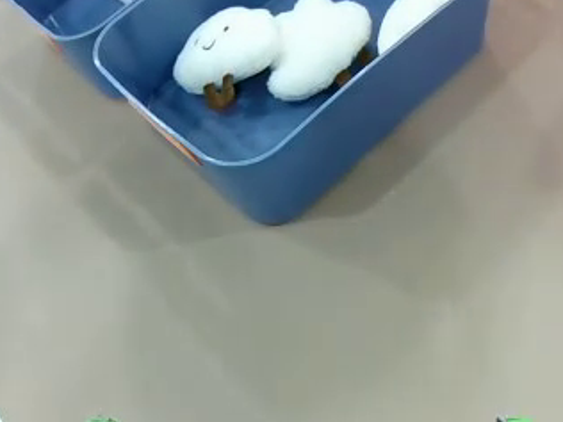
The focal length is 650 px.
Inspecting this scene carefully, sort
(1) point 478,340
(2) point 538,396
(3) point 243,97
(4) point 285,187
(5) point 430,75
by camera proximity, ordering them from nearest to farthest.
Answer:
(2) point 538,396 → (1) point 478,340 → (4) point 285,187 → (5) point 430,75 → (3) point 243,97

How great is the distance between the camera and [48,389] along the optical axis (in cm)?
45.3

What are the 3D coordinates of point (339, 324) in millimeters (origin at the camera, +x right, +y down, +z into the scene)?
(39, 76, 430)

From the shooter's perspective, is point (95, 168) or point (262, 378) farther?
point (95, 168)

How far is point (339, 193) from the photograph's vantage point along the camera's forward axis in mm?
480

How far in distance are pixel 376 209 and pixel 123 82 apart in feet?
0.77

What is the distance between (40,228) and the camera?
0.53 m

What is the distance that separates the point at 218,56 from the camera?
48.8 centimetres

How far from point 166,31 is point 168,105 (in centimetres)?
6.6

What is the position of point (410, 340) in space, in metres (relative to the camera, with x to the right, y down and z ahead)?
(0.085, 0.085, 0.414)

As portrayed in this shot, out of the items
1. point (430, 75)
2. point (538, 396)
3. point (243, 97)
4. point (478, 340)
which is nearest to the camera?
point (538, 396)

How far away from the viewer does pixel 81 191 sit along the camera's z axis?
0.54 meters

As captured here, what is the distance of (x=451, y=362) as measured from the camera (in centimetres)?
40.1

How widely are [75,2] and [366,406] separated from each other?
0.52m

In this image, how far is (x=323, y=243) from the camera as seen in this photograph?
0.46 m

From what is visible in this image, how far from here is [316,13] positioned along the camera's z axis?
19.71 inches

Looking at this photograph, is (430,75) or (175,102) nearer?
(430,75)

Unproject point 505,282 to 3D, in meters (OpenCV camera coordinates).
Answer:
(0.152, 0.046, 0.419)

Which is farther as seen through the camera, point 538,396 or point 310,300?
point 310,300

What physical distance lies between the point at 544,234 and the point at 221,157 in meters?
0.25

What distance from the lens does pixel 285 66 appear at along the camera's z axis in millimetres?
490

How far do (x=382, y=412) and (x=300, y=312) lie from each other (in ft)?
0.30

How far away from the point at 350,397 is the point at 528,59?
0.31 metres
